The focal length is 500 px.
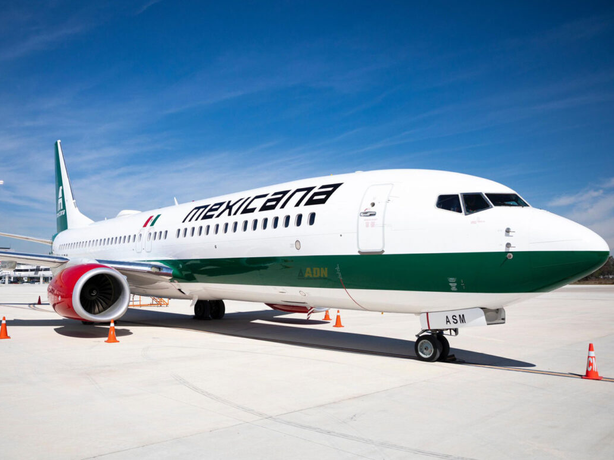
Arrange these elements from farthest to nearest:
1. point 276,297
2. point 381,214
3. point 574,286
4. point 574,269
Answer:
1. point 574,286
2. point 276,297
3. point 381,214
4. point 574,269

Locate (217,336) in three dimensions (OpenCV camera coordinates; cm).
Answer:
(-232, 275, 1274)

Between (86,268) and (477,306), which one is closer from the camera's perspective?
(477,306)

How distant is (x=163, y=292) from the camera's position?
15681mm

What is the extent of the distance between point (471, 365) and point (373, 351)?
6.86ft

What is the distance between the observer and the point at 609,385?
7382 mm

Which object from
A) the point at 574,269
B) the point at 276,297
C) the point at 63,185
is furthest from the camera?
the point at 63,185

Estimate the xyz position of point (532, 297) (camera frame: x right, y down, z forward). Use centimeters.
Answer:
(377, 113, 833)

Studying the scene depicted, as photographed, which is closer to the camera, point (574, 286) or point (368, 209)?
point (368, 209)

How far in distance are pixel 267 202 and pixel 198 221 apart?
120 inches

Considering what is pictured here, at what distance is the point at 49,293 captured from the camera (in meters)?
12.9

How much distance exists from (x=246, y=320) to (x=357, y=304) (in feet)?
25.8

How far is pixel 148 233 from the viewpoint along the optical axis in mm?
16229

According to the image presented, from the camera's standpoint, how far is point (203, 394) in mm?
6611

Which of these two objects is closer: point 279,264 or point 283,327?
point 279,264

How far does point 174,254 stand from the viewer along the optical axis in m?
14.6

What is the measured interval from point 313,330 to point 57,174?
1809 centimetres

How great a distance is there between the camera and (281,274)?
11.1m

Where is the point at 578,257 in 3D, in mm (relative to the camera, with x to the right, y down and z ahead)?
(4185, 431, 7680)

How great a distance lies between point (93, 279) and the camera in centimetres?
1445

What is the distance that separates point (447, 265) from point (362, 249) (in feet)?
5.62

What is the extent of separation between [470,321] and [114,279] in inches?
356

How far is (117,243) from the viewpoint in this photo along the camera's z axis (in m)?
17.9
